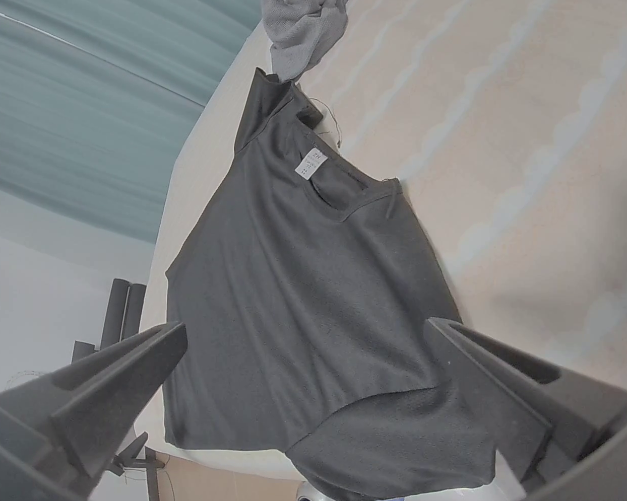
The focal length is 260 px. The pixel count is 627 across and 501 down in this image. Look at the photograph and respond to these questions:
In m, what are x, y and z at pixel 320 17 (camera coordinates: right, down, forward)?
(0.015, -0.333, 0.284)

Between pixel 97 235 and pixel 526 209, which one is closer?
pixel 526 209

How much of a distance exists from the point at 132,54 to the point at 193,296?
1608 mm

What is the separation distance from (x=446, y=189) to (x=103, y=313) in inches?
106.45

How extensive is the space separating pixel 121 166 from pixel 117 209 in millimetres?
547

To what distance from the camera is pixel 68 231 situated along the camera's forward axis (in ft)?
6.171

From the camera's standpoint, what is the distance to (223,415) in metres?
0.299

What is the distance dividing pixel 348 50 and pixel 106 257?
2772 mm

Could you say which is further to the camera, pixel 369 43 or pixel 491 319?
pixel 369 43

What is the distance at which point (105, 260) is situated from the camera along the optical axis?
82.66 inches

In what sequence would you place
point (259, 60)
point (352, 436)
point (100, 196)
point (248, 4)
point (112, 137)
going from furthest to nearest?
1. point (100, 196)
2. point (112, 137)
3. point (248, 4)
4. point (259, 60)
5. point (352, 436)

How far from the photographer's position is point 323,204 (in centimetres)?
24.3

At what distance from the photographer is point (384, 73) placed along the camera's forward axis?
0.733 ft

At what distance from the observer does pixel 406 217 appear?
0.581 feet

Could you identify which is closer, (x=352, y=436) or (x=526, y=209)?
(x=526, y=209)

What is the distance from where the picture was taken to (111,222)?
2.144 meters

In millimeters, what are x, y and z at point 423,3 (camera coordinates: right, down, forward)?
(126, -257, 191)

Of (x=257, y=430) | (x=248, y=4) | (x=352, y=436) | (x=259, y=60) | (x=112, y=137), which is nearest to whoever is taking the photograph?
(x=352, y=436)

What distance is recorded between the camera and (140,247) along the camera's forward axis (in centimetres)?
243.4

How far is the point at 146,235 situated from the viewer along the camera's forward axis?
2.426m

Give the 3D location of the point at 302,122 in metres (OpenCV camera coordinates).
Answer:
(-0.012, -0.148, 0.281)

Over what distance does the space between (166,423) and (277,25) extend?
75.8cm

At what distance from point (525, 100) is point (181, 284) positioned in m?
0.623
